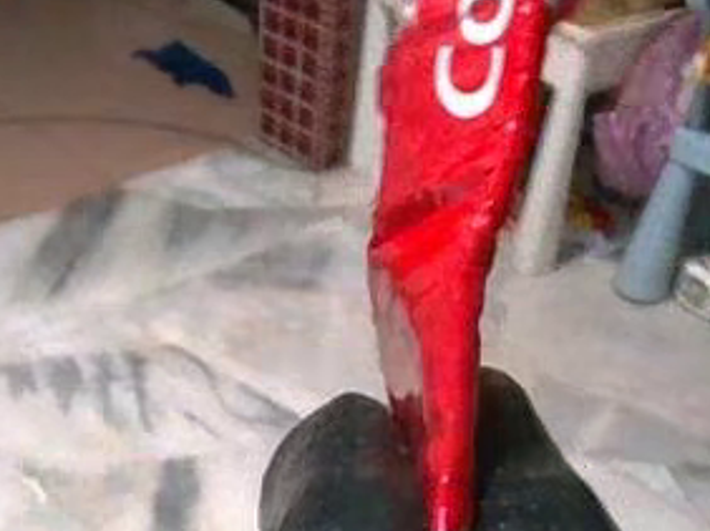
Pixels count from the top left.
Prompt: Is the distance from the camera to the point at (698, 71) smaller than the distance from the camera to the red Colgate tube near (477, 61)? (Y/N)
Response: N

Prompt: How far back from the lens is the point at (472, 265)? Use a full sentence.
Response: Along the camera's viewing axis, the point at (472, 265) is 8 cm out.

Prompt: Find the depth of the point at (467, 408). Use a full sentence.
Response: The distance from the camera to the point at (467, 408) comes out to 7 cm.

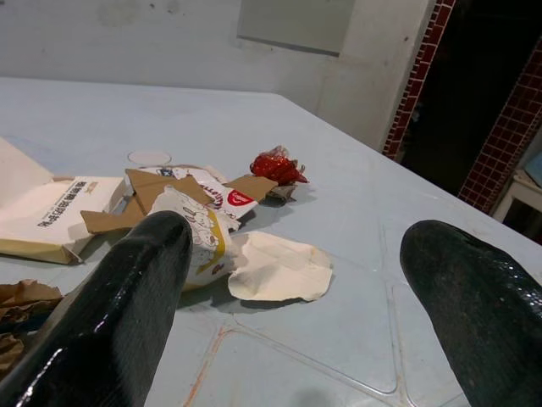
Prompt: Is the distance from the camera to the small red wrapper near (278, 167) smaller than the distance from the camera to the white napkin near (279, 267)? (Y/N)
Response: N

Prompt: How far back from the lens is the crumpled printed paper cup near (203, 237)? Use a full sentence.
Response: Along the camera's viewing axis, the crumpled printed paper cup near (203, 237) is 21 cm out.

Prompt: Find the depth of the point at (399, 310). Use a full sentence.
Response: The distance from the camera to the point at (399, 310) comes out to 25 cm.

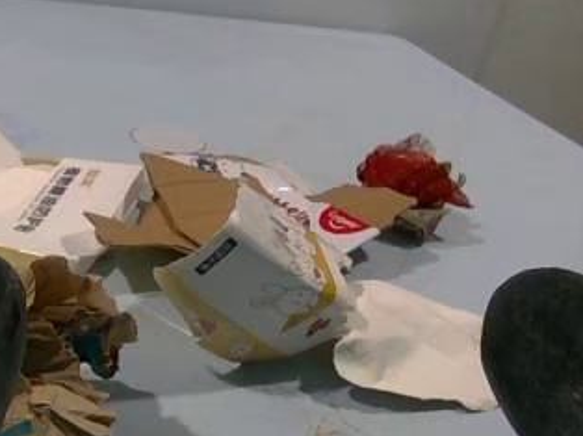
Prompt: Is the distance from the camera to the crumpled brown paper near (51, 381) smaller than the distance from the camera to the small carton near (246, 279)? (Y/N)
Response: Y

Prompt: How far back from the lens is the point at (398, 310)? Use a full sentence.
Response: Along the camera's viewing axis, the point at (398, 310) is 32 cm out.

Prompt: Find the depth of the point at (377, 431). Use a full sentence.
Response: The distance from the camera to the point at (377, 431) comes out to 27 cm.

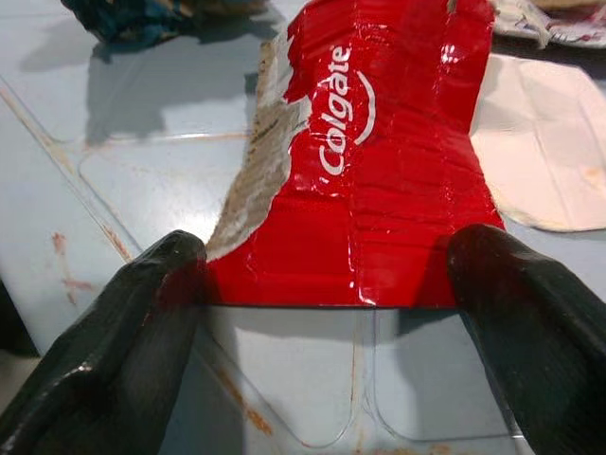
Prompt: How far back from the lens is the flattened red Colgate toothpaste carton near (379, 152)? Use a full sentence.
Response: Along the camera's viewing axis, the flattened red Colgate toothpaste carton near (379, 152) is 11 cm out.

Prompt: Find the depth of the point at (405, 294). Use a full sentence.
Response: The distance from the camera to the point at (405, 294) comes out to 10 cm.

